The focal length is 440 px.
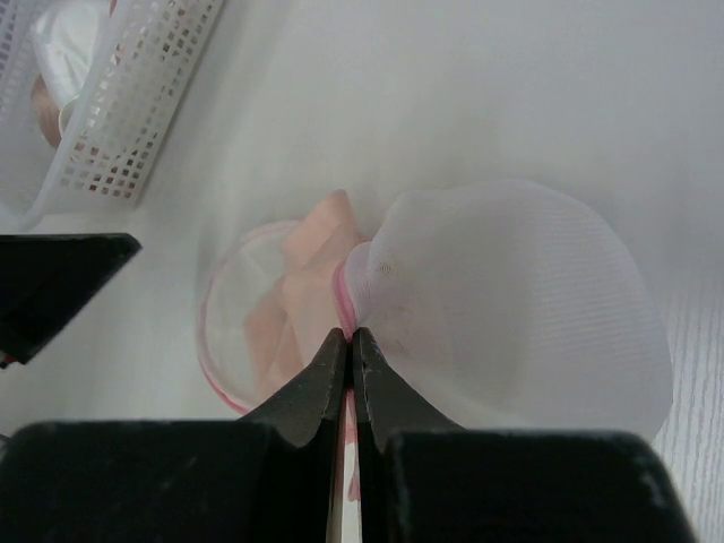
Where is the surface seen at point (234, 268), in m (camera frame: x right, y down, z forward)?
(-0.100, -0.005, 0.349)

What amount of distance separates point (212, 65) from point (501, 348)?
0.365 metres

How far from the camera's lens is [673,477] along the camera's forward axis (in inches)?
9.23

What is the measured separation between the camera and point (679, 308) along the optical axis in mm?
241

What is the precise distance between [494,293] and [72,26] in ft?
1.278

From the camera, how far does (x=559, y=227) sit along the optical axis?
0.271 meters

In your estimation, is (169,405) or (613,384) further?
(169,405)

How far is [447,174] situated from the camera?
30.7 centimetres

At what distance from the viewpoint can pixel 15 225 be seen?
1.142 ft

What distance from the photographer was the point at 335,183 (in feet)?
1.133

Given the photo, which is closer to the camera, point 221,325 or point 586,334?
point 586,334

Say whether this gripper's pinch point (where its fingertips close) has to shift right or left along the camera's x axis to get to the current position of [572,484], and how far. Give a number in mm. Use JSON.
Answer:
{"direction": "right", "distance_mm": 19}

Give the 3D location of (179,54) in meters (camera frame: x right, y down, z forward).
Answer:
(-0.164, -0.198, 0.395)

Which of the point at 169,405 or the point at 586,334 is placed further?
the point at 169,405

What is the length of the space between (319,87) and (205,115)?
125 millimetres

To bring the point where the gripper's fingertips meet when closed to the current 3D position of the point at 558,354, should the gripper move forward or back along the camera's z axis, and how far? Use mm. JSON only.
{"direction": "forward", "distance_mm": 116}

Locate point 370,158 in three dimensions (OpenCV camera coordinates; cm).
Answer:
(0.6, -8.8, 33.4)

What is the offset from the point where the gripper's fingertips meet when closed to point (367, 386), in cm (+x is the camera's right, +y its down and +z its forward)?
(0.5, 0.3, -5.5)

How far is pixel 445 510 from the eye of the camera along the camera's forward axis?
0.098 ft

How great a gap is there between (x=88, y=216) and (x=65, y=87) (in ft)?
0.490

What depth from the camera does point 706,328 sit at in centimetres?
23.5

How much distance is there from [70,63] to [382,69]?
0.254 meters

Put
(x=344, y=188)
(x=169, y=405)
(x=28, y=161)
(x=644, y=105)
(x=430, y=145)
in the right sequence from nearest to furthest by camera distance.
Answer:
1. (x=644, y=105)
2. (x=430, y=145)
3. (x=344, y=188)
4. (x=169, y=405)
5. (x=28, y=161)

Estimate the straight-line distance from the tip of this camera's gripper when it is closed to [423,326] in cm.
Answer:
15.5

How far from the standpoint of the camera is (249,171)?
38.5 centimetres

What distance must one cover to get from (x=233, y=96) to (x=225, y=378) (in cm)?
25.0

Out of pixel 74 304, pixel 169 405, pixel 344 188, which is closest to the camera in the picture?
pixel 74 304
